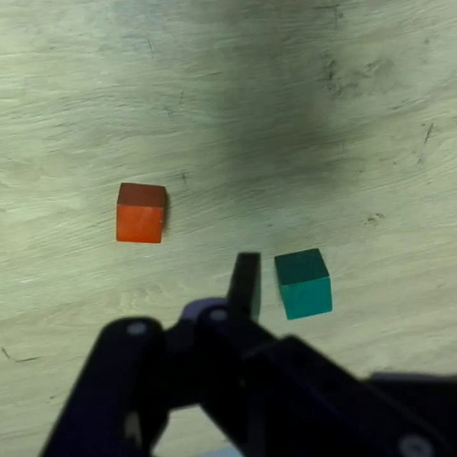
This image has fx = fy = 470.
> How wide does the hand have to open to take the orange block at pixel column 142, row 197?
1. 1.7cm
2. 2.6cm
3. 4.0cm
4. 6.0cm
3.
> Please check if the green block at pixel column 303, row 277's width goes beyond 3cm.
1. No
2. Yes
2.
